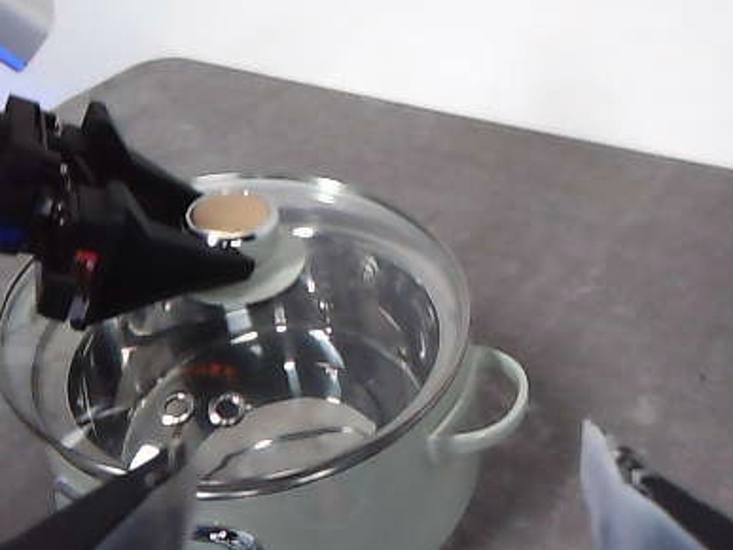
How far do the fingertips need to slide left or right to match up with the lid at [322, 302]? In cm, please. Digits only. Count left as positive.
Answer: 4.5
Along the gripper's forward direction, how far do the fingertips have left to the lid at [322, 302]? In cm, please. Digits only.
Answer: 39.8
